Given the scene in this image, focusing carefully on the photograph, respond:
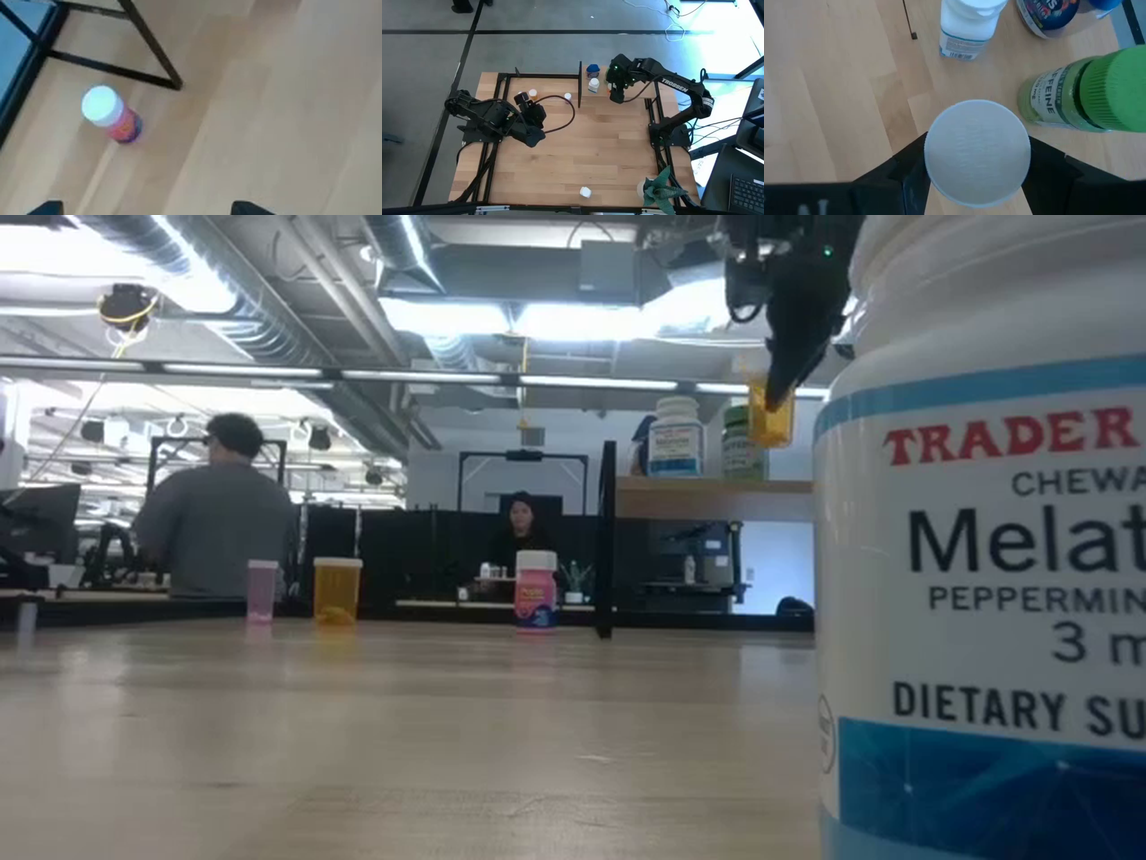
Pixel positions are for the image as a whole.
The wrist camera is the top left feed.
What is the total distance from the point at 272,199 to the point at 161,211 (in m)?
0.111

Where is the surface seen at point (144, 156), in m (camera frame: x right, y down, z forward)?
(-0.052, 0.054, 0.479)

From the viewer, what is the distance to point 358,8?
478 millimetres

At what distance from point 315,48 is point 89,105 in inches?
9.17

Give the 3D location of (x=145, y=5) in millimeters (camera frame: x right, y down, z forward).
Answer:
(-58, -125, 553)

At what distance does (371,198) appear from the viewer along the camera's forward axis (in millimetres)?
409

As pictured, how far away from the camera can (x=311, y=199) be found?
16.60 inches

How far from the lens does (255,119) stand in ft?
1.515

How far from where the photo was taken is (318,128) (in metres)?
0.443

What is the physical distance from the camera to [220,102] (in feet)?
1.571

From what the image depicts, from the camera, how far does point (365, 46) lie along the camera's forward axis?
462mm

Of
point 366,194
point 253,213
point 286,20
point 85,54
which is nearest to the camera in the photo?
point 253,213

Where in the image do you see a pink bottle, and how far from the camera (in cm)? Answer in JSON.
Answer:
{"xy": [112, 119], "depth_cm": 42.8}

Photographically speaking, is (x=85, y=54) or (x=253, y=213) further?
(x=85, y=54)

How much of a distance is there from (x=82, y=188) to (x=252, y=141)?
19.5 cm

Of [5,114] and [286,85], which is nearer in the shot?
[286,85]

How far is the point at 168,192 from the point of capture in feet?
1.509

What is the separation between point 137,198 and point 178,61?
0.162 m
